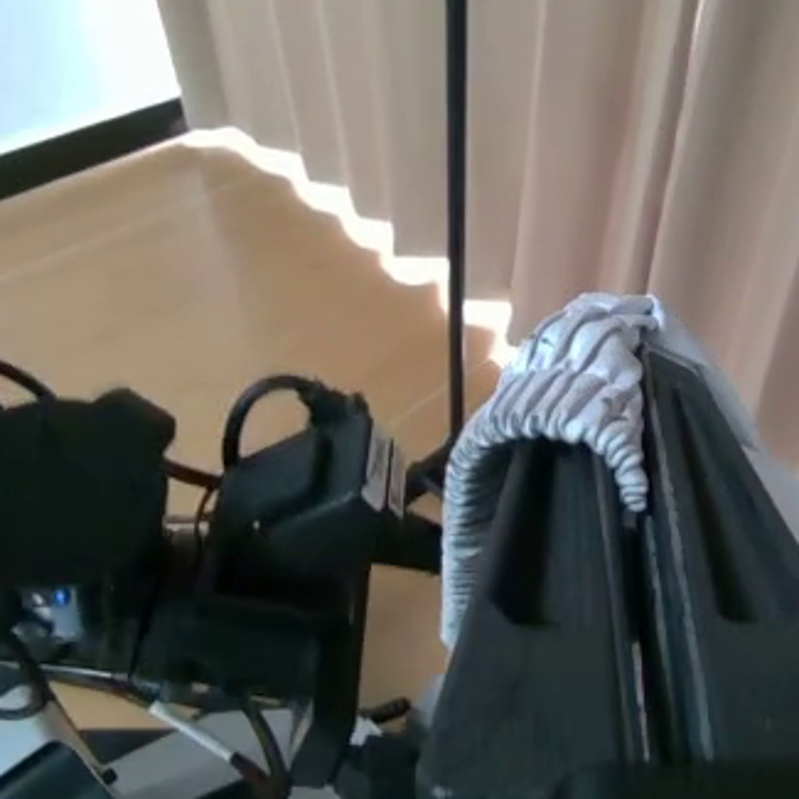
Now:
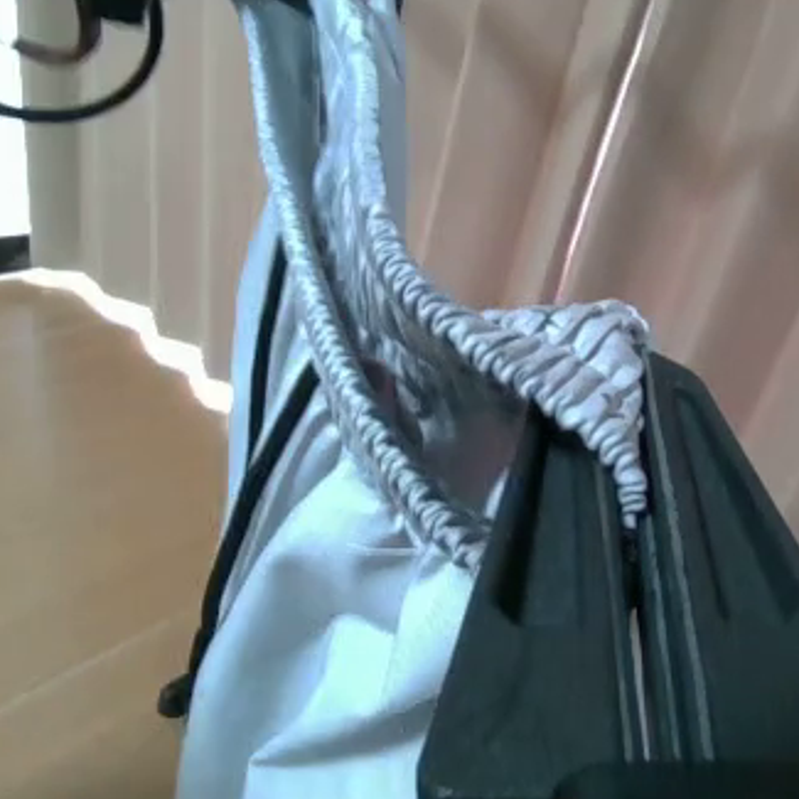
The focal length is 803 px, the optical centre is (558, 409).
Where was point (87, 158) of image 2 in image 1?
[215, 8]
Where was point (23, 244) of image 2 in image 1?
[177, 108]
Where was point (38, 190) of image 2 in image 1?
[178, 50]
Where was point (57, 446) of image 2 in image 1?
[240, 297]
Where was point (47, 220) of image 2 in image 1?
[193, 79]
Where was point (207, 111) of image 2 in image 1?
out of view
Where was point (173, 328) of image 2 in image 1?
[319, 170]
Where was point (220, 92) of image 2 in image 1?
out of view
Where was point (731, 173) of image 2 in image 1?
out of view
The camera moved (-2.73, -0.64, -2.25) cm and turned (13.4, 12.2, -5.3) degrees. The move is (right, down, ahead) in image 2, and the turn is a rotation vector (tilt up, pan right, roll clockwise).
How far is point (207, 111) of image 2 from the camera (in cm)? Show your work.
Match in image 1: out of view, so can't triangulate
Depth by eye ≈ 113.7 cm
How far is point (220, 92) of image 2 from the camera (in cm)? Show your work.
Match in image 1: out of view, so can't triangulate
Depth by eye ≈ 110.8 cm
